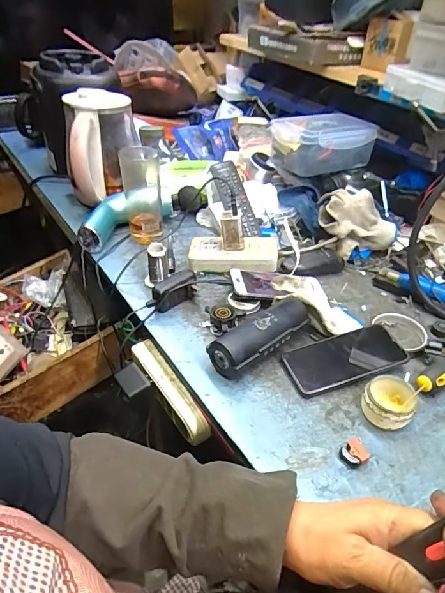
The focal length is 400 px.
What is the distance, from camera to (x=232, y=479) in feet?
1.114

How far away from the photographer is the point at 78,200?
919mm

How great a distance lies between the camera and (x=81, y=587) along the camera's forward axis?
240 millimetres

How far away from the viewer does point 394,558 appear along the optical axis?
26.8 centimetres

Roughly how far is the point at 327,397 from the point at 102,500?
28.8 centimetres

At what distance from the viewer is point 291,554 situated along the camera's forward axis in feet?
0.978

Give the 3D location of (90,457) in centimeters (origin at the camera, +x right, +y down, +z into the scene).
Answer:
(-11.7, 14.5, 36.0)

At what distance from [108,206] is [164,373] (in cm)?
39.9

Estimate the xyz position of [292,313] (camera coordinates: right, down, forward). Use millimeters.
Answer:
(100, 26, 564)

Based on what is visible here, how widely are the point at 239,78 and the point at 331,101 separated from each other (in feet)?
1.409

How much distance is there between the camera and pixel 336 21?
88.2cm

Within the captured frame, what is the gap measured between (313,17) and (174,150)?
0.427 metres

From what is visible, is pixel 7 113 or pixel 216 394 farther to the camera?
pixel 7 113

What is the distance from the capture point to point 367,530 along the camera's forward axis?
285mm

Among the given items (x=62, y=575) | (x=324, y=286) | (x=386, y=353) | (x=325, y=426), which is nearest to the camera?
(x=62, y=575)

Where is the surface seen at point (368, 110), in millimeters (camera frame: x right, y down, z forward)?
(332, -414, 929)

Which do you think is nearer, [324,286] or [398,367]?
[398,367]

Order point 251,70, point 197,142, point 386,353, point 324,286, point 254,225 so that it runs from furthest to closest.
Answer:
point 251,70
point 197,142
point 254,225
point 324,286
point 386,353

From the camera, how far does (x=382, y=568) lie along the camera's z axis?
0.867ft

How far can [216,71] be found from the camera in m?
1.403

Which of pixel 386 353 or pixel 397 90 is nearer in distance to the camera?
pixel 386 353

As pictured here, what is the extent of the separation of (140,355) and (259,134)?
66.6cm

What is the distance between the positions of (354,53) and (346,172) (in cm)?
24.9
